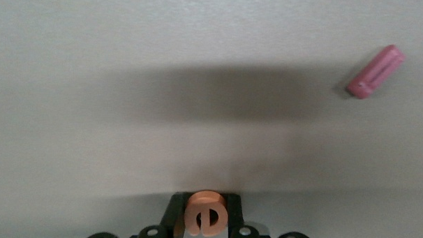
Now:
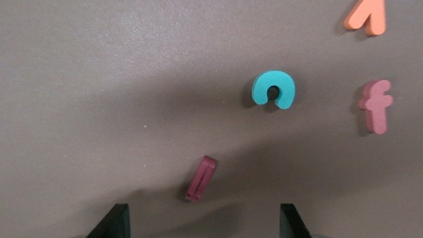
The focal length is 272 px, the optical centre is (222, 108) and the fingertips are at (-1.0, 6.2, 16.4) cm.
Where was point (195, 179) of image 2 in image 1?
[374, 69]
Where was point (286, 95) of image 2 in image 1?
out of view
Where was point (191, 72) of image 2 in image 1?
out of view
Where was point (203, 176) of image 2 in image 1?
[386, 66]
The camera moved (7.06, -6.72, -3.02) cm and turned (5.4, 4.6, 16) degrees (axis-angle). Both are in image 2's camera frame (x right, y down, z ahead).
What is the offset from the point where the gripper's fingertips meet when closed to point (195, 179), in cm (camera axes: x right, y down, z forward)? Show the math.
Match in image 1: (374, 69)
Lens distortion: small
With the camera's turn undone = (374, 69) rotated by (-5.4, -4.6, -16) degrees = (333, 60)
Disparity in x = 333 − 195 = 138 px
Pixels from centre = 333 − 222 = 111 px
Depth = (focal length × move right − pixels from centre × move ahead) / disparity = (272 × 7.06 − 111 × (-3.02)) / 138 = (1920.32 − (-335.22)) / 138 = 2255.54 / 138 = 16.3 cm
Right of the camera = (x − centre x) × depth / focal length = (195 − 222) × 16.3 / 272 = -1.6 cm
Down from the camera = (y − centre y) × depth / focal length = (179 − 108) × 16.3 / 272 = 4.3 cm
From the fingertips = (right, down, depth) − fingertips = (-1.6, 4.3, 16.3) − (-1.0, 6.2, 16.4) = (-0.6, -1.9, -0.1) cm
Between the fingers? no
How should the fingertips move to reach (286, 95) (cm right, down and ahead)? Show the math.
Match in image 1: out of view, so can't triangulate
Estimated depth ≈ 15.8 cm
Right of the camera = (x − centre x) × depth / focal length = (286 − 222) × 15.8 / 272 = 3.7 cm
Down from the camera = (y − centre y) × depth / focal length = (95 − 108) × 15.8 / 272 = -0.8 cm
From the fingertips = (right, down, depth) − fingertips = (3.7, -0.8, 15.8) − (-1.0, 6.2, 16.4) = (4.7, -7.0, -0.6) cm
Between the fingers? no
